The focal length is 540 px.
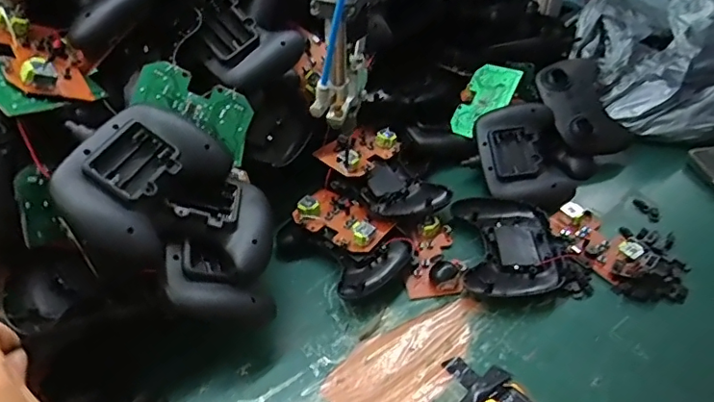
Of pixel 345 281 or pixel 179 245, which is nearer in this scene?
pixel 179 245

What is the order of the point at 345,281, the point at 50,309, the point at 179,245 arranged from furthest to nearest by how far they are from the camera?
the point at 345,281
the point at 179,245
the point at 50,309

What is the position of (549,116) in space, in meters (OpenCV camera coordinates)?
(0.209, -0.091, 0.582)

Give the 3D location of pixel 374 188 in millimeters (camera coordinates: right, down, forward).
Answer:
(18, -13, 538)

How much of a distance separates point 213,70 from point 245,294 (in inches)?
7.81

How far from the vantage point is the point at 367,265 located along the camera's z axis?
19.29 inches

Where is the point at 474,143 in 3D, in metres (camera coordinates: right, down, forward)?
(0.130, -0.063, 0.591)

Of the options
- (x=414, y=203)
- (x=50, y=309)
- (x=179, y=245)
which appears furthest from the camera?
(x=414, y=203)

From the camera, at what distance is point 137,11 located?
1.442ft

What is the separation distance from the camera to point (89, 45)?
0.435 metres

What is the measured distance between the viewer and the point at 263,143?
20.50 inches

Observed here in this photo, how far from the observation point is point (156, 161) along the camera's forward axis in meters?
0.398

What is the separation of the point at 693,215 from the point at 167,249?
50.0cm

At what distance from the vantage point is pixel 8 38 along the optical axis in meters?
0.395

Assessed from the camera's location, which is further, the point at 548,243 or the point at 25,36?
the point at 548,243

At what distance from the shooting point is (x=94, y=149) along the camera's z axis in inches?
14.82

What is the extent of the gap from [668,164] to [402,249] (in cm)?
33.3

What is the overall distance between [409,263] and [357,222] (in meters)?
0.061

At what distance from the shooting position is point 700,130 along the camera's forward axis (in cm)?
61.7

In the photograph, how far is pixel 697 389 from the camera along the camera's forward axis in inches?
16.05

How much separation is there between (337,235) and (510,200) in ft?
0.598

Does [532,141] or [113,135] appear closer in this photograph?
[113,135]

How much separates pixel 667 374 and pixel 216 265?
35.9 cm
